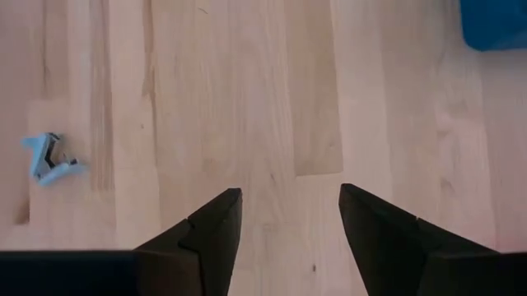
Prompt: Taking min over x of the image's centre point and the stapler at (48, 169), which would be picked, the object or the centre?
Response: The object.

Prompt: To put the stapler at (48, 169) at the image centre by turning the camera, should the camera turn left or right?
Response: Left.

